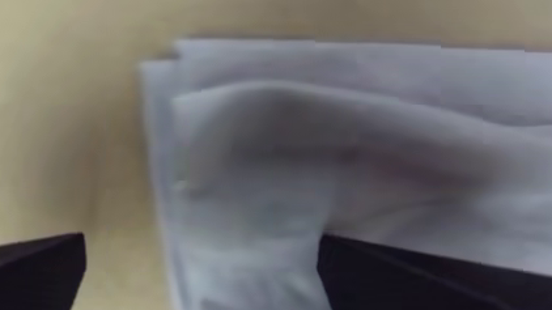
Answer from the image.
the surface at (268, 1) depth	16.3 centimetres
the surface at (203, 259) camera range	13.1 centimetres
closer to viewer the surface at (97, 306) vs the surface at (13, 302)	the surface at (13, 302)
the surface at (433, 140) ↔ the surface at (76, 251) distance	12.5 centimetres
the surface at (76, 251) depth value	9.8 centimetres
